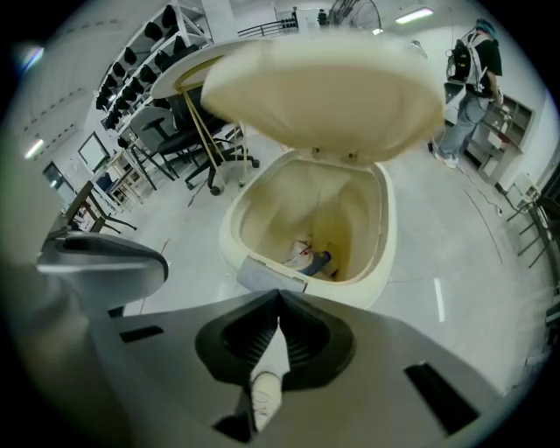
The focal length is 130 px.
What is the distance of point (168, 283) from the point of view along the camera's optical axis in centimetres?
56.4

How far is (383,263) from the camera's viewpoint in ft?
0.35

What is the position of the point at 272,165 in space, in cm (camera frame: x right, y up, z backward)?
(-1.7, 10.6, -22.2)

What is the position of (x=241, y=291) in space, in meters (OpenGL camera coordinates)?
(-0.171, -0.283, -0.512)

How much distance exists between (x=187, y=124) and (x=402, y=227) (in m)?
1.65

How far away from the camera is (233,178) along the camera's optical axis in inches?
38.40

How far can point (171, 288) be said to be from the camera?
1.801 ft

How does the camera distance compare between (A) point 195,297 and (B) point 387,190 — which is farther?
(A) point 195,297

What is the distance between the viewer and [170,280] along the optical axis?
1.885 ft

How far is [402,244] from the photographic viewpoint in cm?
48.9

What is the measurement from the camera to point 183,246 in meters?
0.69

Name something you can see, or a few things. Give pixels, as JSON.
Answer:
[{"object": "trash bin", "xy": [378, 255]}]

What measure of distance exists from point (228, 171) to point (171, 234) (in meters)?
0.68

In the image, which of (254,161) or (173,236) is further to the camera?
(254,161)

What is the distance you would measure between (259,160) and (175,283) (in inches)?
42.63

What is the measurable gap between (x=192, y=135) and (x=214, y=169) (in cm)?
33.1

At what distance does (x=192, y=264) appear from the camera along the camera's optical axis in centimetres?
61.1

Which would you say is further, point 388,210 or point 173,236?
point 173,236
